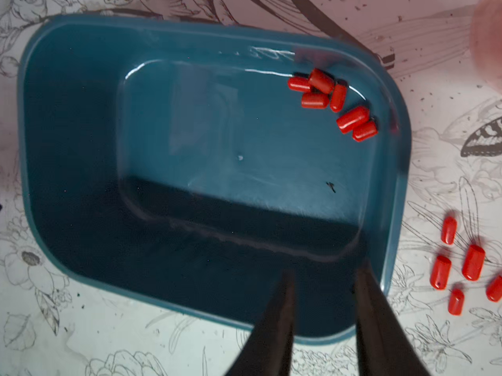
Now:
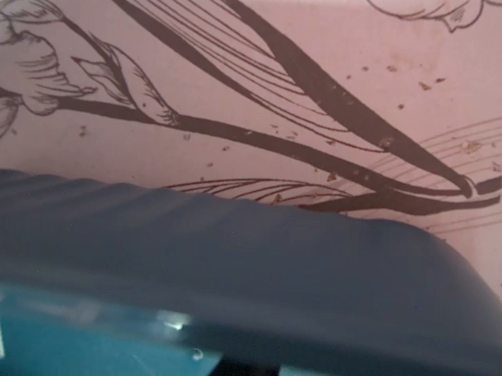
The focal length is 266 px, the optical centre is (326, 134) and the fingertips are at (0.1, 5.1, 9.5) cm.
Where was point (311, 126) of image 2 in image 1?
[303, 29]
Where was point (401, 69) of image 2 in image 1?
[346, 0]
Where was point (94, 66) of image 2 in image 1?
[200, 0]
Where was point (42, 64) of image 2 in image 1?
out of view
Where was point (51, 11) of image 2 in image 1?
out of view
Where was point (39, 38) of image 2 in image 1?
out of view
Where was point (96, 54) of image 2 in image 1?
out of view
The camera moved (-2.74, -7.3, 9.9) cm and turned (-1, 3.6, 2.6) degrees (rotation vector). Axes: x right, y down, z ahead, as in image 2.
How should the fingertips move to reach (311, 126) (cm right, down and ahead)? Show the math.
In image 1: (303, 29)
Lens distortion: small, but non-square pixels can throw off triangulation
Depth by eye: about 9.8 cm
Right of the camera = (x - centre x) * depth / focal length = (311 - 326) * 9.8 / 266 = -0.6 cm
Down from the camera = (y - centre y) * depth / focal length = (126 - 134) * 9.8 / 266 = -0.3 cm
Offset = (right, down, depth) - fingertips = (-0.6, -0.3, 9.8) - (0.1, 5.1, 9.5) = (-0.7, -5.4, 0.3) cm
Between the fingers? no
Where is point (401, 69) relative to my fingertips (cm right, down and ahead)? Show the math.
In image 1: (346, 0)
Lens distortion: small
Without the rotation = (346, 0) rotated by (1, -3.6, -2.6) degrees = (323, -6)
Disparity in x = 323 - 401 = -78 px
Pixels from centre = 323 - 326 = -3 px
Depth = (focal length * move right - pixels from centre * move ahead) / disparity = (266 * (-2.74) - (-3) * 9.9) / (-78) = (-728.84 - (-29.7)) / (-78) = -699.14 / (-78) = 9.0 cm
Right of the camera: about 2.5 cm
Down from the camera: about -2.0 cm
Offset = (right, down, depth) - fingertips = (2.5, -2.0, 9.0) - (0.1, 5.1, 9.5) = (2.4, -7.1, -0.5) cm
Between the fingers? no
